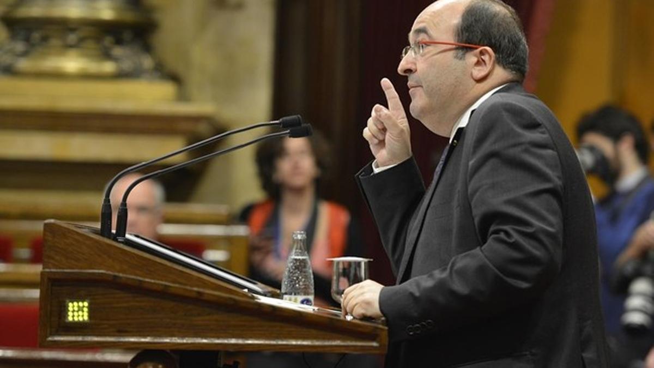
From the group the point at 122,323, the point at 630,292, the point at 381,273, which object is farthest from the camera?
the point at 381,273

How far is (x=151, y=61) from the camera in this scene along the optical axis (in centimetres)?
1388

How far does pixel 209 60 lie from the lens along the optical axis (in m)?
14.5

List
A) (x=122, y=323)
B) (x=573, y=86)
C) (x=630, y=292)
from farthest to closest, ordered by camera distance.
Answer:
(x=573, y=86) > (x=630, y=292) > (x=122, y=323)

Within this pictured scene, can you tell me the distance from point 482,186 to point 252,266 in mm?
6033

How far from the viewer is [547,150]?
5.08 meters

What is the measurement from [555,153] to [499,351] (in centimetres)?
38

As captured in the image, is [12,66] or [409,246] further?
[12,66]

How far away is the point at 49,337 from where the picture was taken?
4.95m

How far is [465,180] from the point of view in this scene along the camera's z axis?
5234mm

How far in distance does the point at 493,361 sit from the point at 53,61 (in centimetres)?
874

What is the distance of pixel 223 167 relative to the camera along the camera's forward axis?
14406mm

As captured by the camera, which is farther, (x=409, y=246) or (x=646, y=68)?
(x=646, y=68)

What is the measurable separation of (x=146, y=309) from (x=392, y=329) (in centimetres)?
47

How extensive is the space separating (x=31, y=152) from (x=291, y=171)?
2573 mm

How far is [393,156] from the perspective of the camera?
5.93m

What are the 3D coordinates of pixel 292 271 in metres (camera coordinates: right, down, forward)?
(-0.07, 0.17, 5.54)

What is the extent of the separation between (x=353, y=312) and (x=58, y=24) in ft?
28.5

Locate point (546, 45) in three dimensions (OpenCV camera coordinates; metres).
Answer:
(1.23, -0.78, 15.57)

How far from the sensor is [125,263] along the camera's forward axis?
5020 mm

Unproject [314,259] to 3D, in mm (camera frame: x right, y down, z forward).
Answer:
(-48, 298, 10922)

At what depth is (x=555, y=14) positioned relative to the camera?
51.1ft
